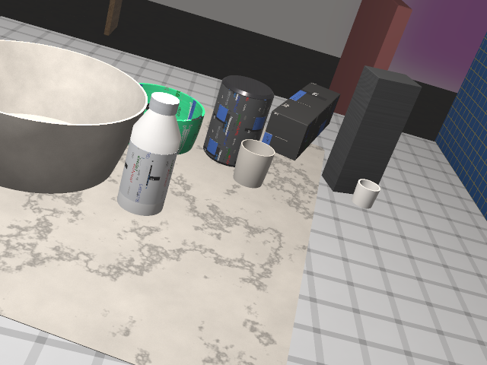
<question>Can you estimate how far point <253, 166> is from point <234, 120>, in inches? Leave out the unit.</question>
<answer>2.7</answer>
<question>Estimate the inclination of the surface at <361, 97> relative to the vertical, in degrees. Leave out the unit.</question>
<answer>0</answer>
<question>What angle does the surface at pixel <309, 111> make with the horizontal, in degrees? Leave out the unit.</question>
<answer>0</answer>
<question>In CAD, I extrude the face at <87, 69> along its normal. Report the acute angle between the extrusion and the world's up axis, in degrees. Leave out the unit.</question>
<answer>79</answer>
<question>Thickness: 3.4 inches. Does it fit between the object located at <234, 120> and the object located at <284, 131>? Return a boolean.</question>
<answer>false</answer>
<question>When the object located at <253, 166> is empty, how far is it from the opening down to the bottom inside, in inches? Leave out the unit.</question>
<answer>1.9</answer>
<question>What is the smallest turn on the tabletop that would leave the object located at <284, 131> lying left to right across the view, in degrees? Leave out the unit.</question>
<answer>68</answer>
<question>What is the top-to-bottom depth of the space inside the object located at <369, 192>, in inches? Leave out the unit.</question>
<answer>1.0</answer>
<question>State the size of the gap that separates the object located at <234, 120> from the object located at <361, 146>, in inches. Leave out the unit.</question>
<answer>4.3</answer>
